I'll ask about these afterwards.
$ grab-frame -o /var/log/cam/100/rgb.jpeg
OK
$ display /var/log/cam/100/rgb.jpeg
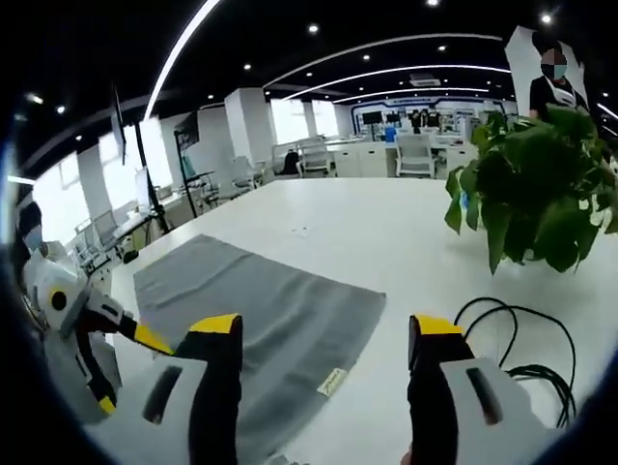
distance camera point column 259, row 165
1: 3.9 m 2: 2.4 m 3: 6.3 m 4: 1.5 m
1

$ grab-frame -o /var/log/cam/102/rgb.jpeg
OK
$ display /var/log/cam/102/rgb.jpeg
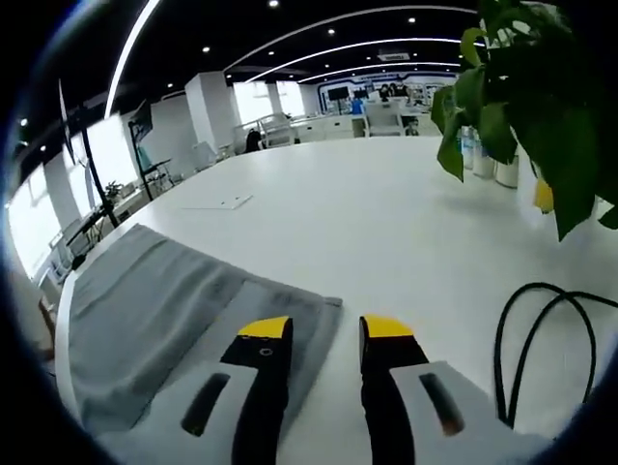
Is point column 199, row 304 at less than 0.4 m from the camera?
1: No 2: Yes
2

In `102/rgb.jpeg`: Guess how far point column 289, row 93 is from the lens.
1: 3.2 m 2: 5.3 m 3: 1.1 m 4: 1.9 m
2

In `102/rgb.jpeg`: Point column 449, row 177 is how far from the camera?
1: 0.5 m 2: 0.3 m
2

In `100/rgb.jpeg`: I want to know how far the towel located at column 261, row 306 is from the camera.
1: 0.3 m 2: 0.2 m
1

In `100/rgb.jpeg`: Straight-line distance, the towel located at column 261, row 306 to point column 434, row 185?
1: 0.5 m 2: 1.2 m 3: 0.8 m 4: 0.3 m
3

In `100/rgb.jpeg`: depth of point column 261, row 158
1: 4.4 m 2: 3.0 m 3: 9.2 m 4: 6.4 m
1

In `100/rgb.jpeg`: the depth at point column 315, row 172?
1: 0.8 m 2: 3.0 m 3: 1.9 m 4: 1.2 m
2

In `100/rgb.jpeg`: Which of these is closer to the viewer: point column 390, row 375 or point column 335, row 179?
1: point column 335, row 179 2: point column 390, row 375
2

